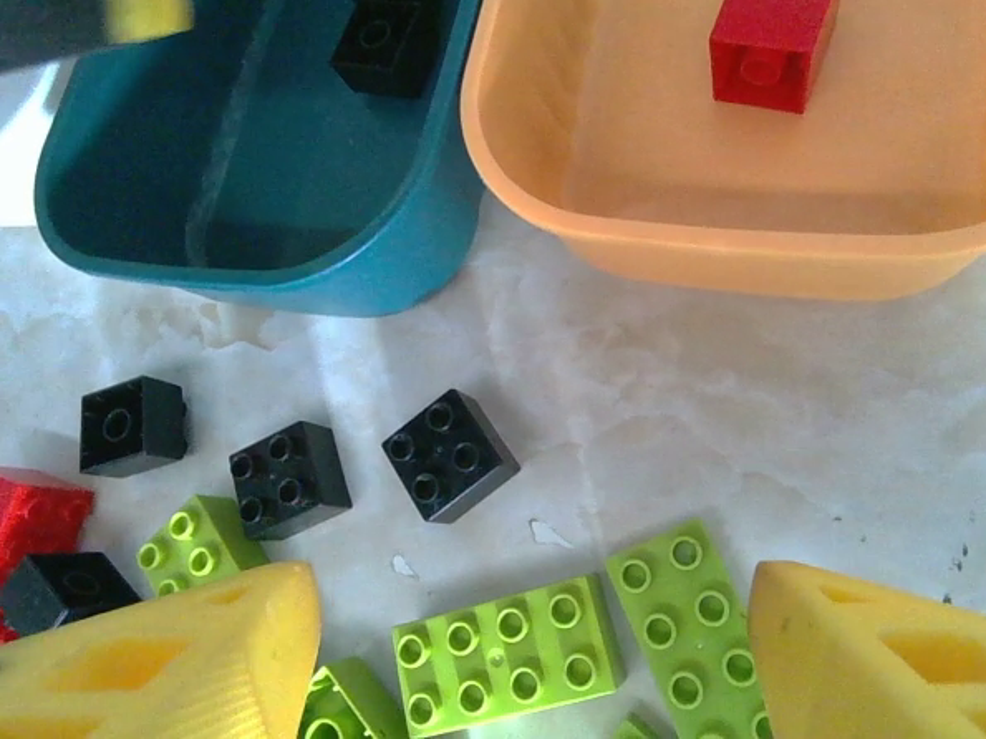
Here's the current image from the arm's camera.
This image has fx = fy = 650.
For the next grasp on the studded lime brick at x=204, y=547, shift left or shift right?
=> Left.
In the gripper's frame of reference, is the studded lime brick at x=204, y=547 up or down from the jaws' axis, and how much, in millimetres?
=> Down 88 millimetres.
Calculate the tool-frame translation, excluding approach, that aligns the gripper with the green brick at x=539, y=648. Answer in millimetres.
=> Right 2 millimetres; down 84 millimetres.
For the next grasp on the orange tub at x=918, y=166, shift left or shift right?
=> Right.
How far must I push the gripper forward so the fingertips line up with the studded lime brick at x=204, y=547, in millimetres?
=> Around 104 millimetres.
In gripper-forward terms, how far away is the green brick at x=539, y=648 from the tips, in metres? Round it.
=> Around 0.06 metres.
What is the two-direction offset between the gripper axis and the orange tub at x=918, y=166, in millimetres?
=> Right 124 millimetres; up 35 millimetres.
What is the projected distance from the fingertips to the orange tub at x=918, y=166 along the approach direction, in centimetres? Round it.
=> Around 14 centimetres.
